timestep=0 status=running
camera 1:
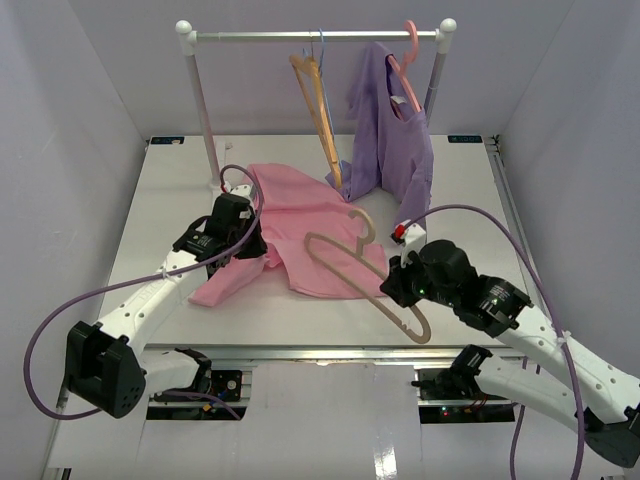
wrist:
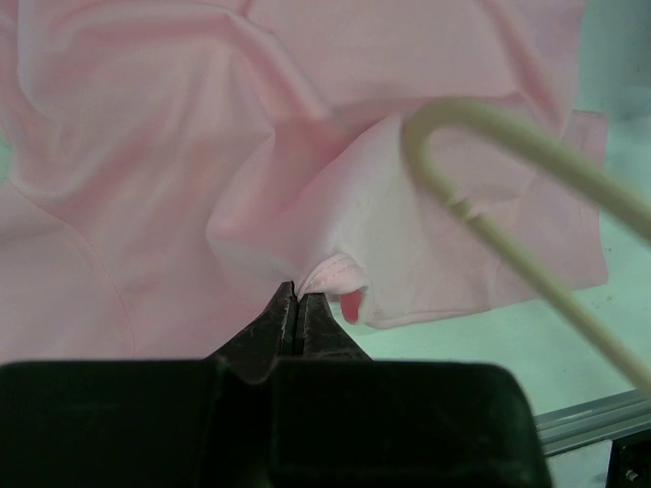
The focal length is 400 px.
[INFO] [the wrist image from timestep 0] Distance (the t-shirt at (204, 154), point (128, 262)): 8.4 cm
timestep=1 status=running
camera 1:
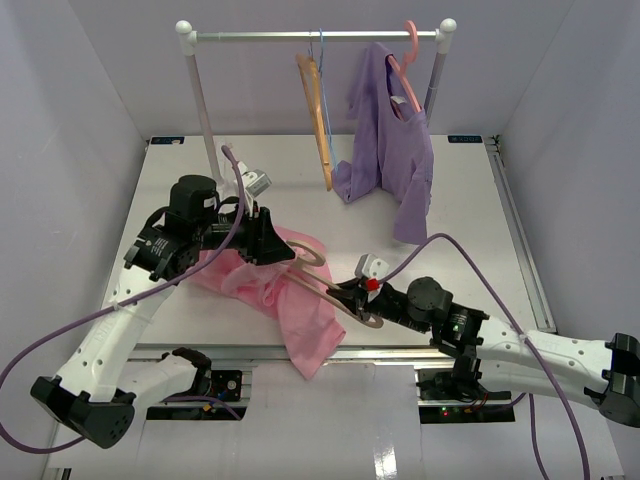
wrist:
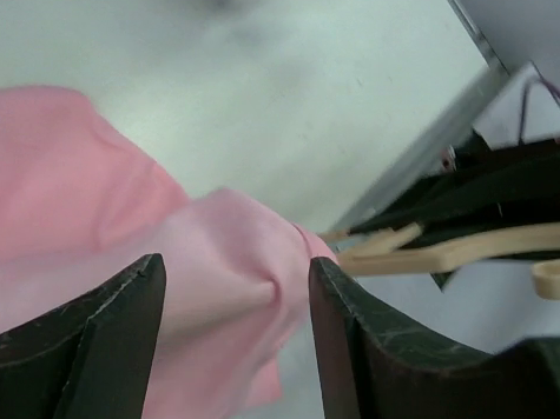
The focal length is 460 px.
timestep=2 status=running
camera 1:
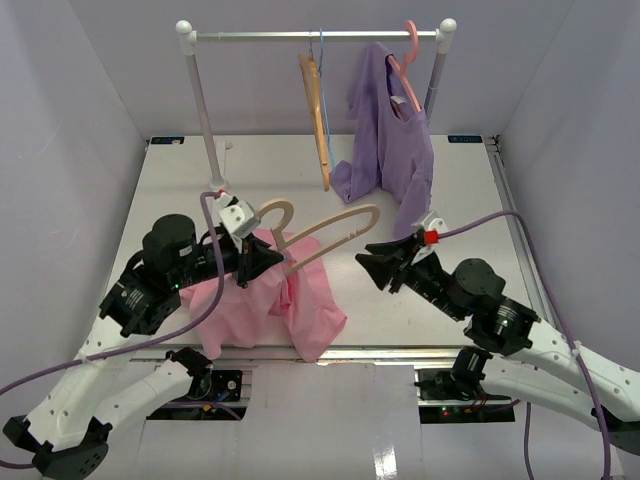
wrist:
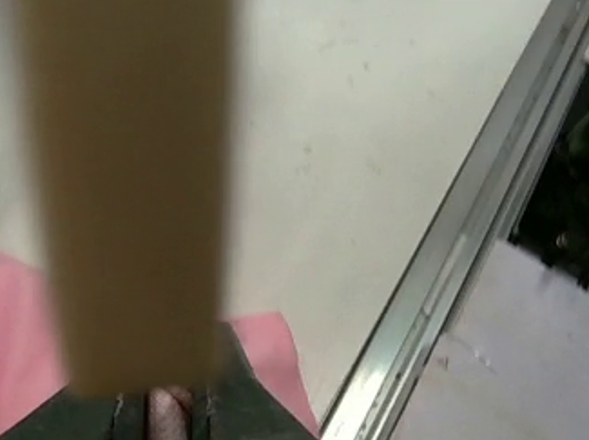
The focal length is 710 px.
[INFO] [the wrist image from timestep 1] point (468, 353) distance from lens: 7.5 cm
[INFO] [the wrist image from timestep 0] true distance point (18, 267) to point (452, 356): 32.1 cm
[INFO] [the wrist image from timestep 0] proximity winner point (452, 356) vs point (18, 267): point (18, 267)
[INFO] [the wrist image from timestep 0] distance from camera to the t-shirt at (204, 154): 25.4 cm
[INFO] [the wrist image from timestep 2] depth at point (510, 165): 59.1 cm
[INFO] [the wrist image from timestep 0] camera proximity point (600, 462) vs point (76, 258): point (76, 258)
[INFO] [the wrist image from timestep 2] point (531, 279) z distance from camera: 54.7 cm
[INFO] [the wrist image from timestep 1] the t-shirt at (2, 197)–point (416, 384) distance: 41.9 cm
